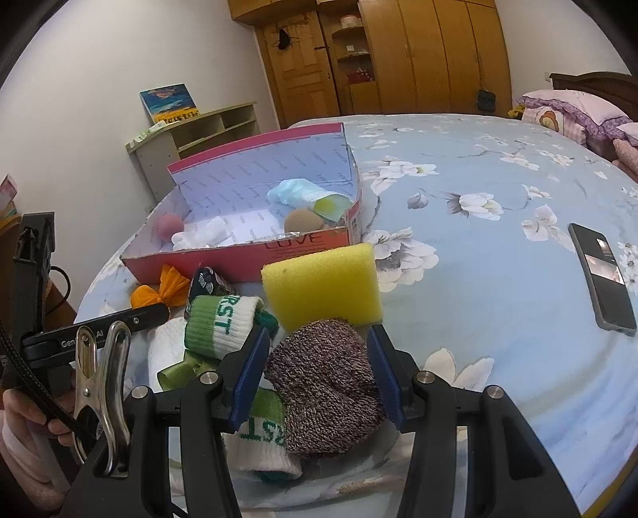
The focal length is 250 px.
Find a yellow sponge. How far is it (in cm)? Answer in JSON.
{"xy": [323, 287], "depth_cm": 13.9}
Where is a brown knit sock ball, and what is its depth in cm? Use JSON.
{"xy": [327, 390], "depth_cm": 10.6}
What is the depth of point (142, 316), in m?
0.167
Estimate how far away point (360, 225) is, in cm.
22.1
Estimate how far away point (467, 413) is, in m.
0.060
